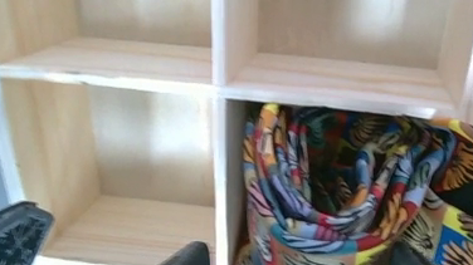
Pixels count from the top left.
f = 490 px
1. If the hand keeps moving straight where it points, how far until the fingertips are level with the fabric located at column 345, row 185 in centimetres?
1.2 centimeters
2. Does the ray from the fingers go within 1 centimeter of the fabric located at column 345, row 185? Reply YES or NO.
NO
